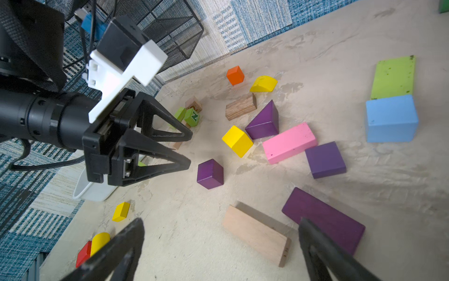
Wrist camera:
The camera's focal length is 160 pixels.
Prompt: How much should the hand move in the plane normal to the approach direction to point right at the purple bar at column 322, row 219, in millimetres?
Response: right by 90 and down by 35

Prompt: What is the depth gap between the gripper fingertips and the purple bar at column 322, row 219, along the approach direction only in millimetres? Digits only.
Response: 35

